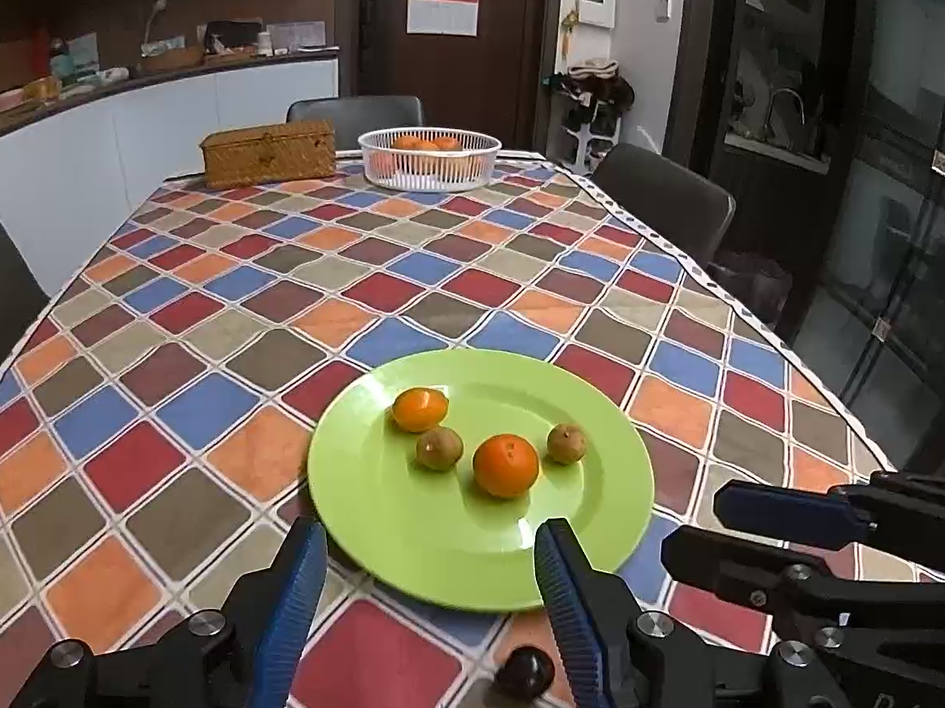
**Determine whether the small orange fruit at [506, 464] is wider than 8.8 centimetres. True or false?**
False

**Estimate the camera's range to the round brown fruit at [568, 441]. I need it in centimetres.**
About 31.1 centimetres

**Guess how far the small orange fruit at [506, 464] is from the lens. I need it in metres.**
About 0.288 metres

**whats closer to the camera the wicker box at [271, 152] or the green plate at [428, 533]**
The green plate

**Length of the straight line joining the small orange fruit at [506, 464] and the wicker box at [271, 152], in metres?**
About 0.794 metres

